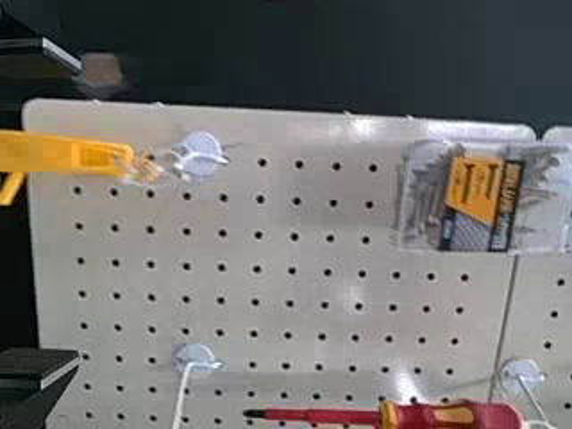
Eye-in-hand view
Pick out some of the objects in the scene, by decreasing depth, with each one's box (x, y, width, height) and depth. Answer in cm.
1. white hook: [499, 359, 57, 70], 33.3 cm
2. white hook: [172, 343, 50, 86], 33.2 cm
3. white pegboard: [25, 100, 508, 327], 31.8 cm
4. white hook: [170, 132, 59, 49], 29.8 cm

